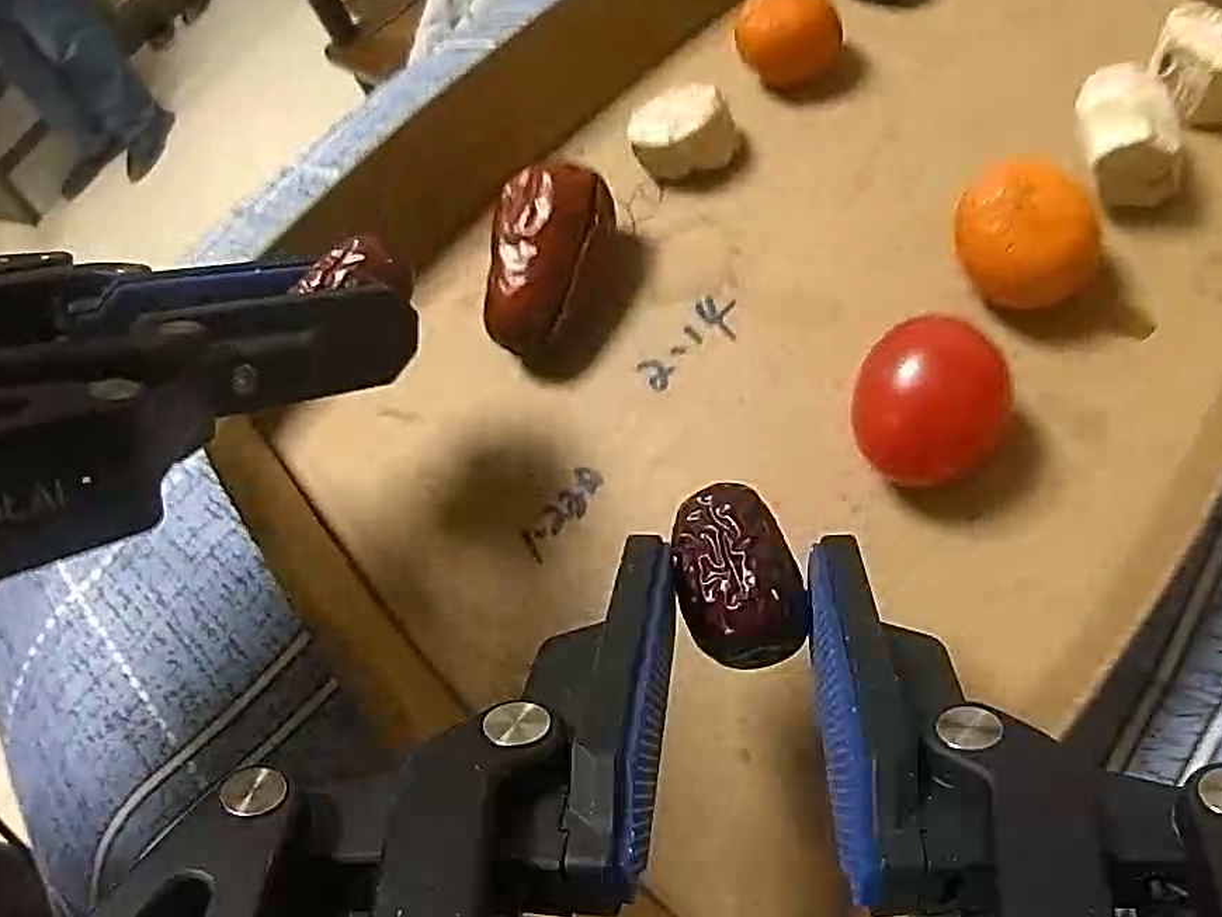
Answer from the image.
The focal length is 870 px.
**Question:** teleop here, will the tomato at column 934, row 398 fit between the pads at 7 cm open? Write 1 for yes and 0 for no.
**Answer:** 1

**Question:** I'd like to know which is nearer the camera: the small dark wrinkled date at column 739, row 589 or the shallow cardboard tray at column 443, row 518.
**Answer:** the small dark wrinkled date

